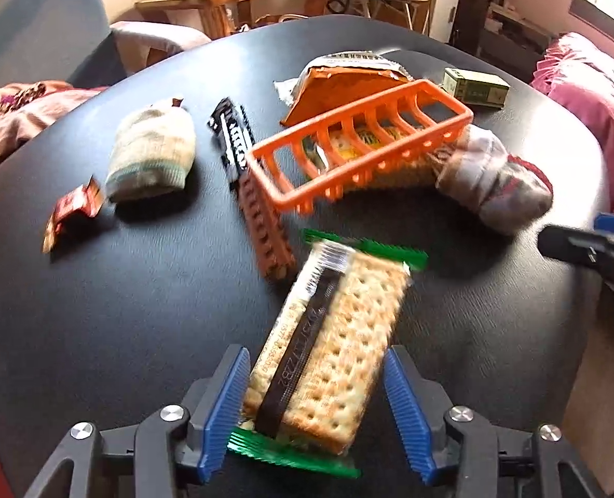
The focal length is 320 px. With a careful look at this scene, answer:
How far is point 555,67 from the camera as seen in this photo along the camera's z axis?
575mm

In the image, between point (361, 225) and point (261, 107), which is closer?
point (361, 225)

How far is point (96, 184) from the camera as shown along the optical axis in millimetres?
192

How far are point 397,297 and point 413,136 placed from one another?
9.1 centimetres

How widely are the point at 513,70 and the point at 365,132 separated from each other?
237.0cm

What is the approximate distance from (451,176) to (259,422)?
163 millimetres

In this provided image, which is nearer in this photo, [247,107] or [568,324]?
[568,324]

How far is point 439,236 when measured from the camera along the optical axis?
0.18m

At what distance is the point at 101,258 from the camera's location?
17.3 centimetres

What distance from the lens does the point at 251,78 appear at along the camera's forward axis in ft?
1.01

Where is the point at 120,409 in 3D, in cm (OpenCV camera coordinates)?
(-9.3, 7.7, 12.2)

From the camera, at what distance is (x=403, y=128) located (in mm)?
189

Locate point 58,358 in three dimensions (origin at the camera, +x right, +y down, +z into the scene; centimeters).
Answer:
(-14.4, 6.0, 13.4)

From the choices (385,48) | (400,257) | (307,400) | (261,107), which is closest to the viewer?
(307,400)

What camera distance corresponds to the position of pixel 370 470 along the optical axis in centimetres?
11.1

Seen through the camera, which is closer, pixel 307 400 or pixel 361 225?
pixel 307 400

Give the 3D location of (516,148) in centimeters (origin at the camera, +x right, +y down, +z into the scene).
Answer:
(19.9, -10.0, 24.8)

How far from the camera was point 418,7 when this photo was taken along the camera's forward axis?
4.469ft

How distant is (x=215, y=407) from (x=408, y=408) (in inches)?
2.19

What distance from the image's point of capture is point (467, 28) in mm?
1596

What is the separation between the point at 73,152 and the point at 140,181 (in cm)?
14.9

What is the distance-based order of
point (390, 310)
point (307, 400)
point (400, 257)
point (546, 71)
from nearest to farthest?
point (307, 400) < point (390, 310) < point (400, 257) < point (546, 71)

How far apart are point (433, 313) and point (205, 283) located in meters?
0.12
